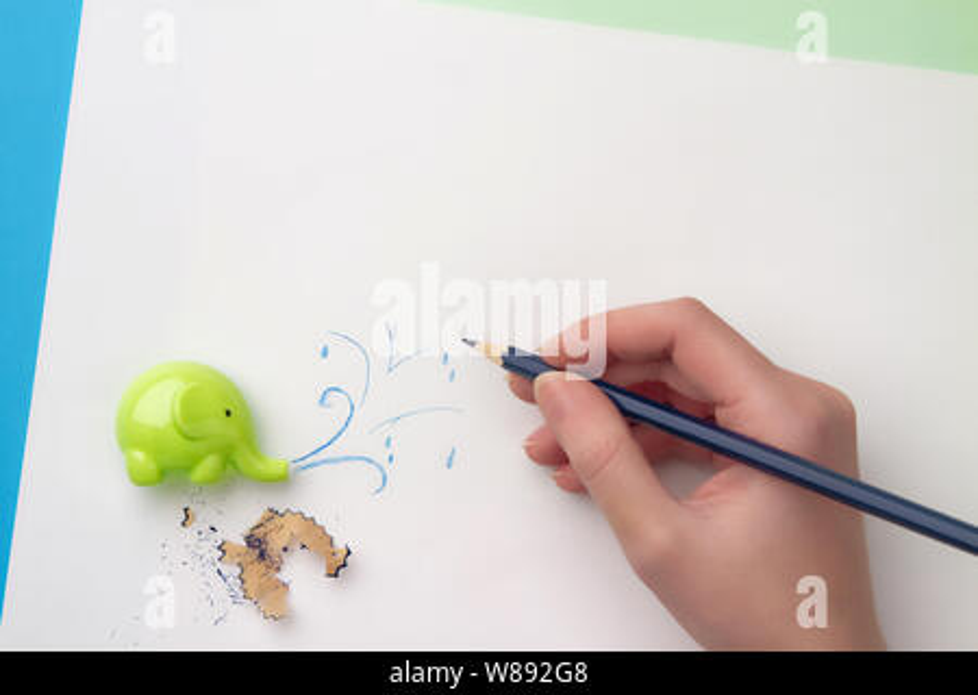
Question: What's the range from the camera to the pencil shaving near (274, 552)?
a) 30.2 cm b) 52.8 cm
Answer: a

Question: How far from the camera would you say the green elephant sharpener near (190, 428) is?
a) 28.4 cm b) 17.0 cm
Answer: a

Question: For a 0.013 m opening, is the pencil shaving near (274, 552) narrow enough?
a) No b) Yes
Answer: a

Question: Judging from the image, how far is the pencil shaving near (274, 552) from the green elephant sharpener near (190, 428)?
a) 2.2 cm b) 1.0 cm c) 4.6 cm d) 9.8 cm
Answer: c

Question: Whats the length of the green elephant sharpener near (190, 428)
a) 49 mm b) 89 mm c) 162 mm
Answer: a

